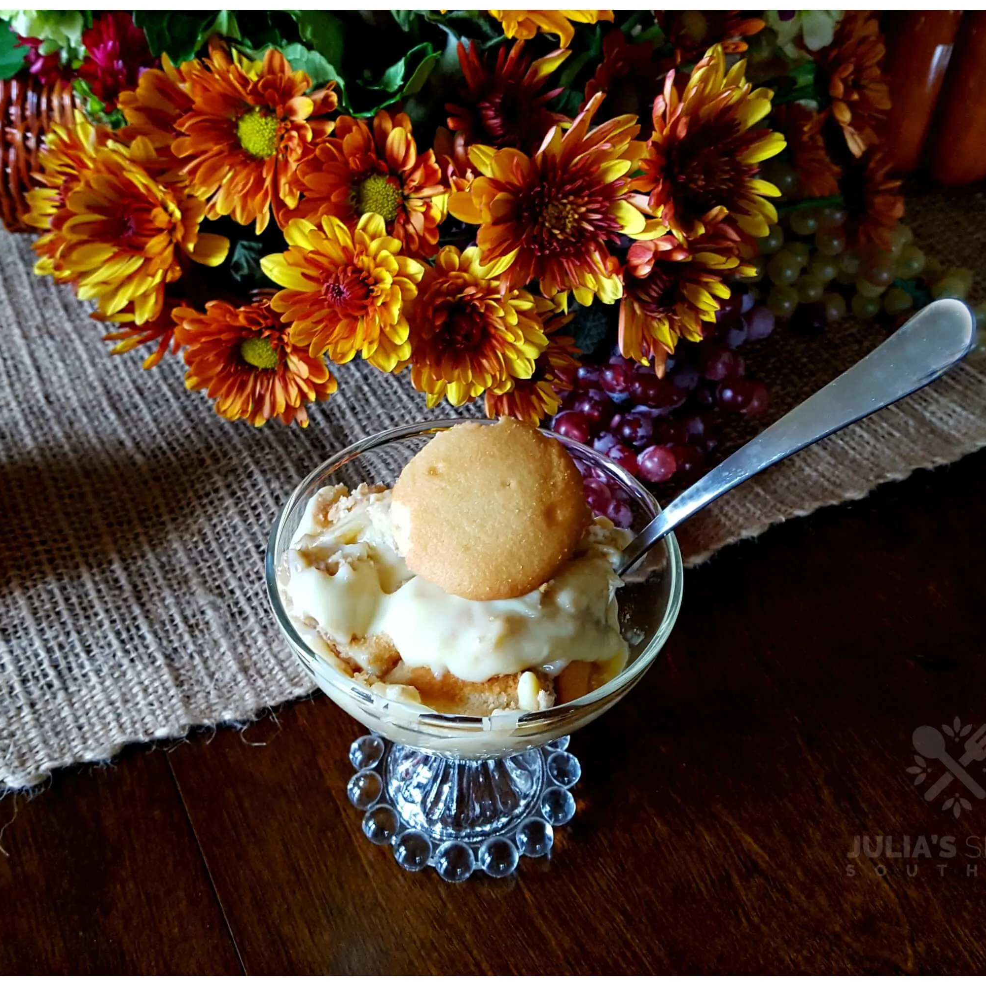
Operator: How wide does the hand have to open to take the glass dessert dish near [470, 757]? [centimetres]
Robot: Edge to edge, the glass dessert dish near [470, 757] spans 7.8 centimetres.
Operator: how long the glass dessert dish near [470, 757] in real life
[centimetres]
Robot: The estimate for the length of the glass dessert dish near [470, 757] is 12.0 centimetres.
